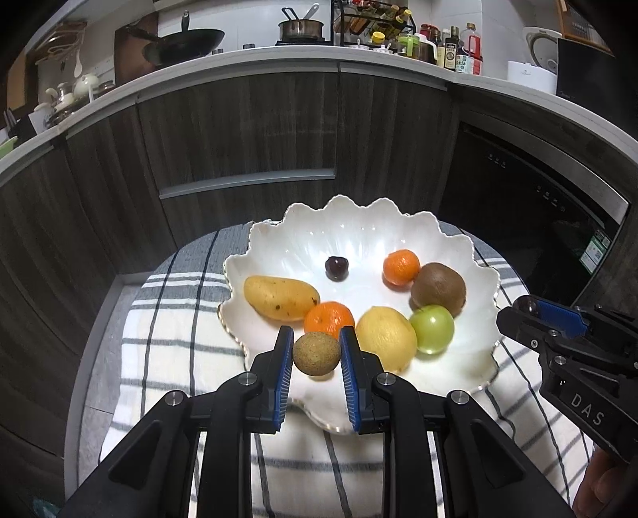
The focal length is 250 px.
What's the depth of point [306, 233] in this frame? 306 mm
distance from point [306, 233] to point [294, 460]? 252 mm
Who's closer to the camera, point [294, 460] or point [392, 226]? point [294, 460]
